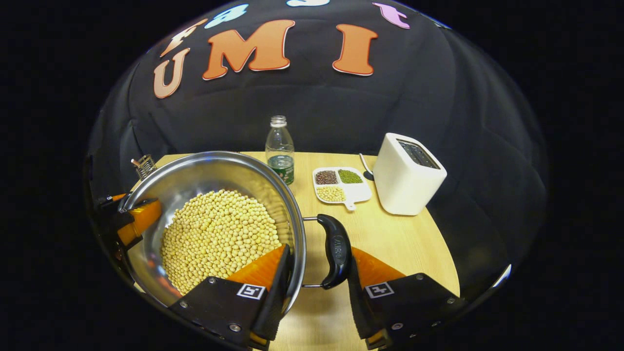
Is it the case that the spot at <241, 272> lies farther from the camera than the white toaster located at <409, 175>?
no

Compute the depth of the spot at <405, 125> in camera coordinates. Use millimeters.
Somewhere near 591 millimeters.

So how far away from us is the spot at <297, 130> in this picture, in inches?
Close to 24.9 inches.

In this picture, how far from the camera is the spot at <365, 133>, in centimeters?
The camera is 64.4 centimeters from the spot at <365, 133>.

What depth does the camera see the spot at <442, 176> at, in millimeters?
I'd say 262 millimeters.

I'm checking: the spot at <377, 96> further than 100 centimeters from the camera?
no

